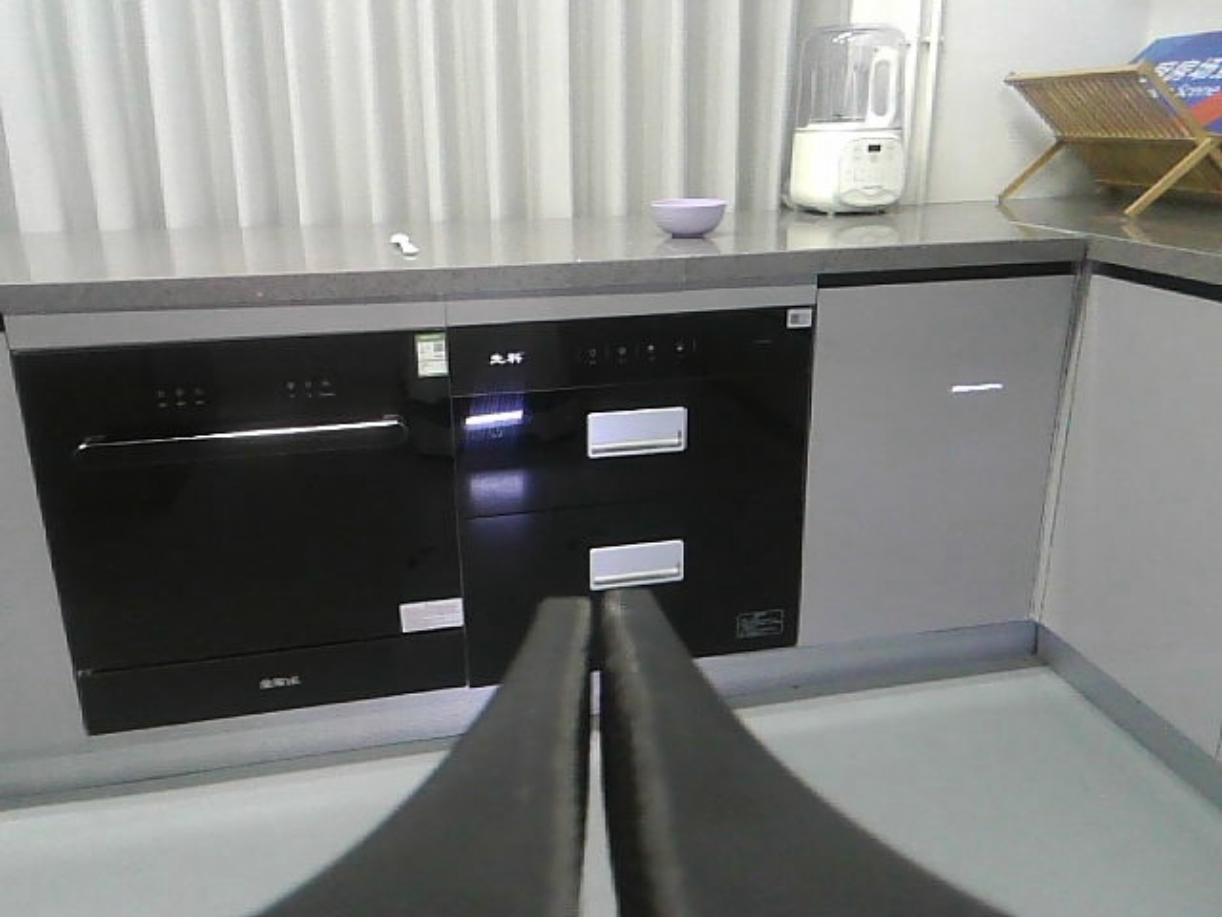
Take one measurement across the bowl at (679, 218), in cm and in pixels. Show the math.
Real size: about 11.2 cm
Opposite edges: (653, 218), (720, 218)
Apparent size = 720 - 653 = 67 px
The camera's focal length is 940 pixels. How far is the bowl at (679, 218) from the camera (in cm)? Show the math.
Distance = focal length * real size / apparent size = 940 * 11.2 / 67 = 157.1 cm
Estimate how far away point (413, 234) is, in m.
1.729
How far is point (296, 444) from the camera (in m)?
1.385
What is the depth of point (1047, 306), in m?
1.572
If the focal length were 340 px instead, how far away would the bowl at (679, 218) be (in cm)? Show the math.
Distance = focal length * real size / apparent size = 340 * 11.2 / 67 = 56.8 cm
